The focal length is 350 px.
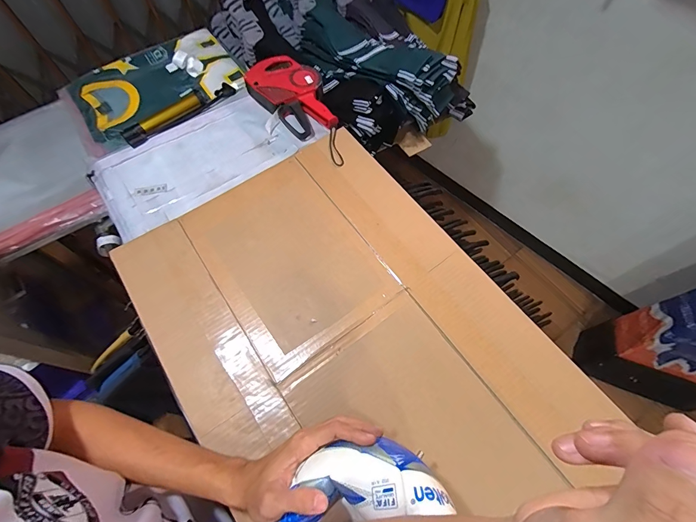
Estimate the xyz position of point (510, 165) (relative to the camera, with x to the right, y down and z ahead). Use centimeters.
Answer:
(77.8, -46.0, 166.3)

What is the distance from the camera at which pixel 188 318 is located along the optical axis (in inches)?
22.46

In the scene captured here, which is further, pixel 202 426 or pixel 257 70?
pixel 257 70

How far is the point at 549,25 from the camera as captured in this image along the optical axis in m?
1.249

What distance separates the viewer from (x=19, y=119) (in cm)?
92.6

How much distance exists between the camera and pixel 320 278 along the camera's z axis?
0.595 meters

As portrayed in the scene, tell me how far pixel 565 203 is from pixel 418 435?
1.507 meters

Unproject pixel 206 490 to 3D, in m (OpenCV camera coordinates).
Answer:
(-0.157, 0.254, 0.385)

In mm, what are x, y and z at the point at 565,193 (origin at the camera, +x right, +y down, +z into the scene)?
(986, -304, 1571)

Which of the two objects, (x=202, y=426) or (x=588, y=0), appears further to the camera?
(x=588, y=0)

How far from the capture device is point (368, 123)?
2.548 ft

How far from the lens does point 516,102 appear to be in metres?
1.483

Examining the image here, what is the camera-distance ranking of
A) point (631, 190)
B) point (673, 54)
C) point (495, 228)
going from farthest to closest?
point (495, 228), point (631, 190), point (673, 54)

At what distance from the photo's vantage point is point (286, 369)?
0.534 metres

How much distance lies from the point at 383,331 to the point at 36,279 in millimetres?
1165

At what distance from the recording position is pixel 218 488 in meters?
0.383

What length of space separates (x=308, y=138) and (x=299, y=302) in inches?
14.19

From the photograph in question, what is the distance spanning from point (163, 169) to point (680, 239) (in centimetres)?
175.6

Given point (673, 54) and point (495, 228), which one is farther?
point (495, 228)

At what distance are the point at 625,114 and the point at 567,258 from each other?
2.164 feet

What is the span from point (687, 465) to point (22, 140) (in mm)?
1272

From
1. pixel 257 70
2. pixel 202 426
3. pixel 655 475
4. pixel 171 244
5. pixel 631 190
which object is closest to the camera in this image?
pixel 655 475

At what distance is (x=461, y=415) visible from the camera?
19.40 inches
